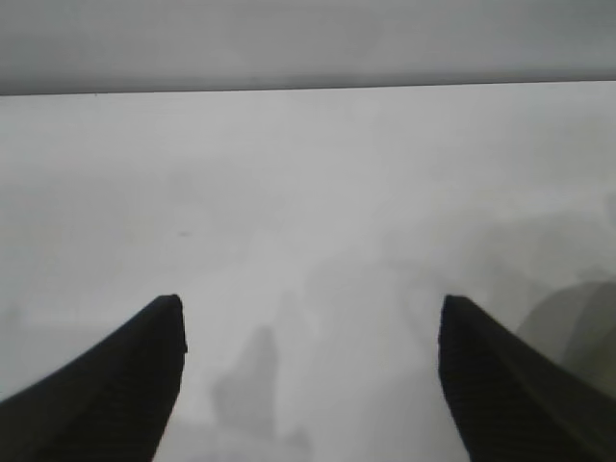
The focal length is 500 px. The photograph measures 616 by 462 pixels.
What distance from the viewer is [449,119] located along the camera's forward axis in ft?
1.248

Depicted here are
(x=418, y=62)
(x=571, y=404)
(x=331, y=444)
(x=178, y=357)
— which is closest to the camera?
(x=571, y=404)

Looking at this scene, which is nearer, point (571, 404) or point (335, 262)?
point (571, 404)

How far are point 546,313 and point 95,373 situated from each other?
32.2 centimetres

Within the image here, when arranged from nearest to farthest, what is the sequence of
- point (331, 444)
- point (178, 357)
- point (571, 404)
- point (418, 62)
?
1. point (571, 404)
2. point (178, 357)
3. point (331, 444)
4. point (418, 62)

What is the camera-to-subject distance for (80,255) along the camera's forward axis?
0.831 feet

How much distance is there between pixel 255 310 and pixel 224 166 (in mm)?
89

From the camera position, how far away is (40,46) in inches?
10.54

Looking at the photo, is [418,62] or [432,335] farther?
[418,62]

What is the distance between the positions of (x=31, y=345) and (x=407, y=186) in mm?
238

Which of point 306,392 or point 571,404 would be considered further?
point 306,392

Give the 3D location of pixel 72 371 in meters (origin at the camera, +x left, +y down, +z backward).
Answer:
(0.041, 0.026, -0.085)

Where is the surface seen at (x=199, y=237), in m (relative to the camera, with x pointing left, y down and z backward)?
(0.064, 0.011, -0.278)

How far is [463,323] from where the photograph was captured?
4.24 inches

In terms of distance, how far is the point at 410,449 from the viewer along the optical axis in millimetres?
272

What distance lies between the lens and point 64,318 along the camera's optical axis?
0.787 ft

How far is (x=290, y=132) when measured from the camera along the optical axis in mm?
326

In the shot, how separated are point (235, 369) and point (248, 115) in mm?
158

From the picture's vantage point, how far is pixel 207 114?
12.23 inches

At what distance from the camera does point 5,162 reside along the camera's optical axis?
0.259m

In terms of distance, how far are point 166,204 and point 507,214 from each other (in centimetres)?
23.8

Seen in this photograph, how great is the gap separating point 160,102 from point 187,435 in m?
0.188

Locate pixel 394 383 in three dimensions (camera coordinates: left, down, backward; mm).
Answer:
(-45, 94, -283)
